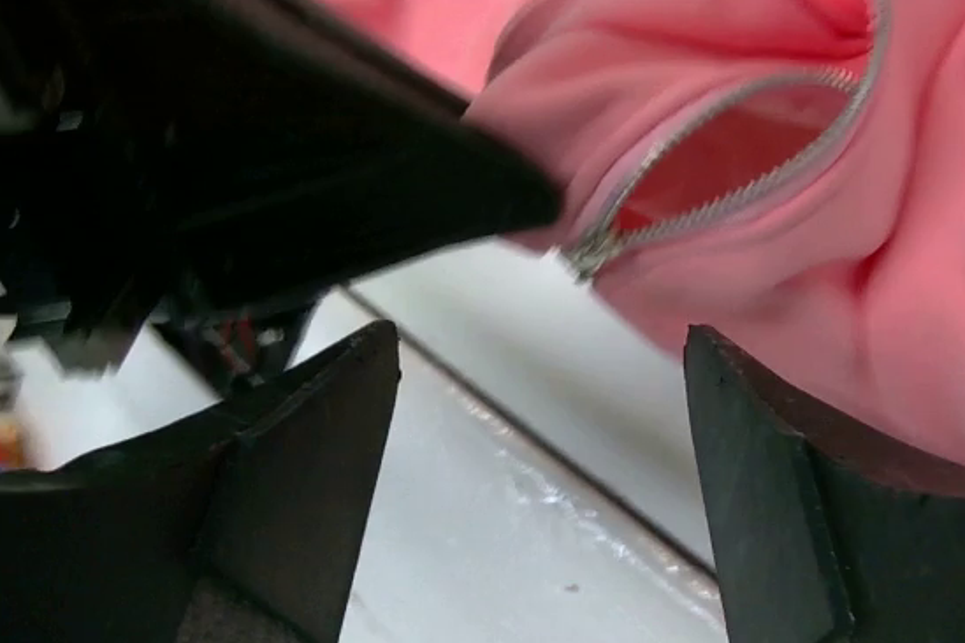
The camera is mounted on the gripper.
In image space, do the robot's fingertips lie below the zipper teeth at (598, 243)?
yes

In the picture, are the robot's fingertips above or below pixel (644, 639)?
above

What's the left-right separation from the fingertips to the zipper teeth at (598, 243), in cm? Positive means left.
-1.3

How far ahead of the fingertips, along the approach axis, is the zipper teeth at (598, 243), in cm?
2.7

